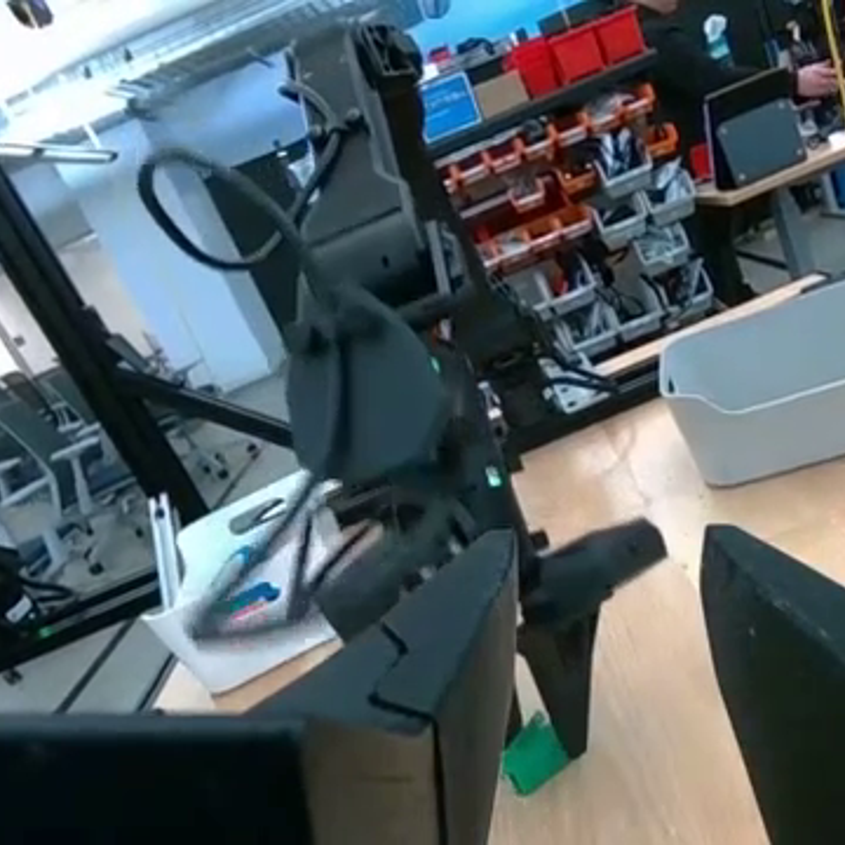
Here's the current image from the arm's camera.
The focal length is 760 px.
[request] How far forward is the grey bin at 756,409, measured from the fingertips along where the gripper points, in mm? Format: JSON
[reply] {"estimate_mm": 388}
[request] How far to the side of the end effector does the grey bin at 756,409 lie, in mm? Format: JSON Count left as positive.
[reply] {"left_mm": -138}
